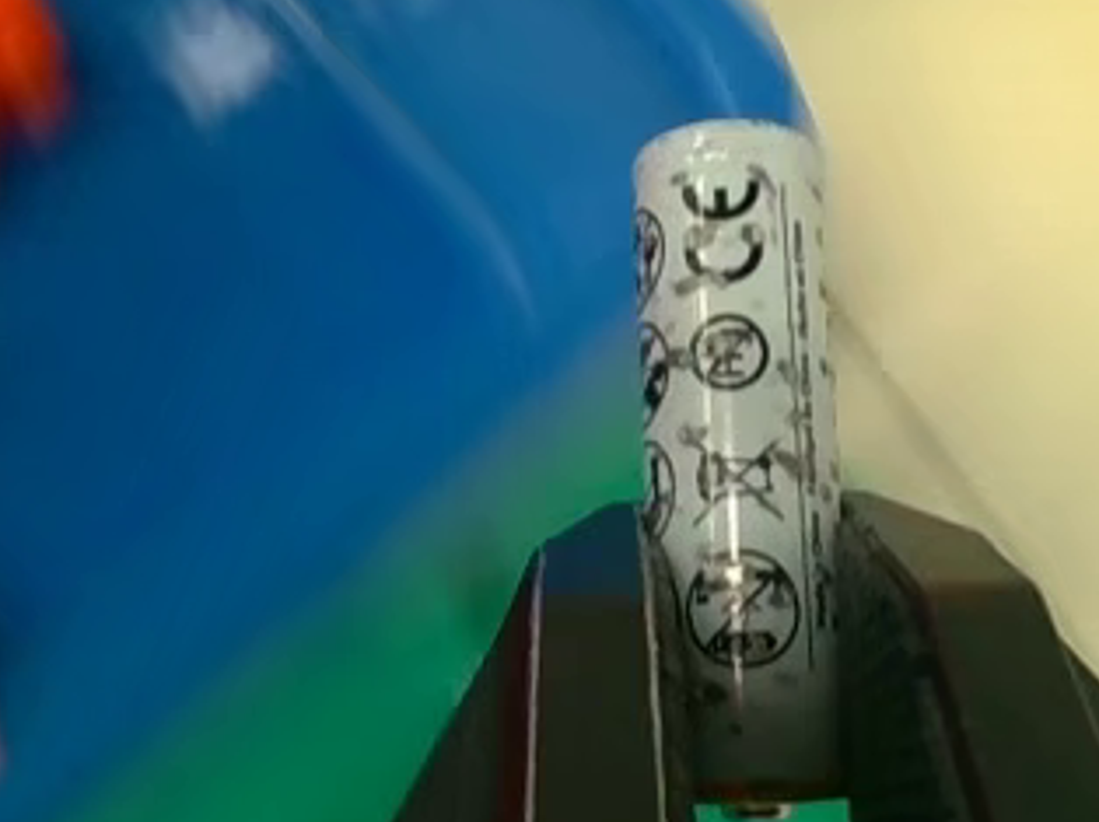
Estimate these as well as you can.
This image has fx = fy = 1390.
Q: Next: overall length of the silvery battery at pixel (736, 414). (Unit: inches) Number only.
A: 1.9
